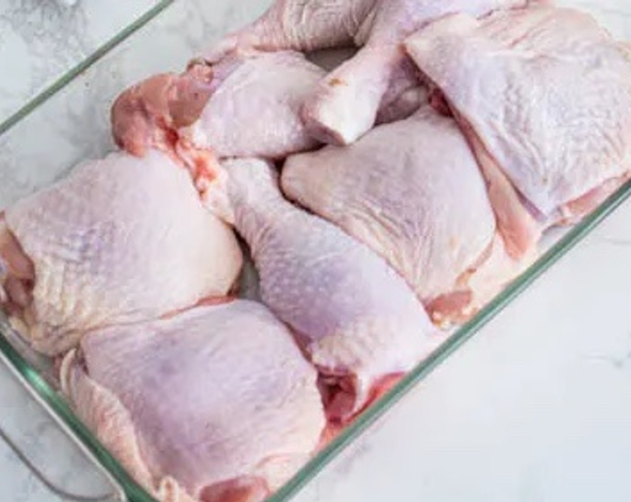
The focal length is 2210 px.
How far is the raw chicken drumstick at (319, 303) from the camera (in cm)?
103.1
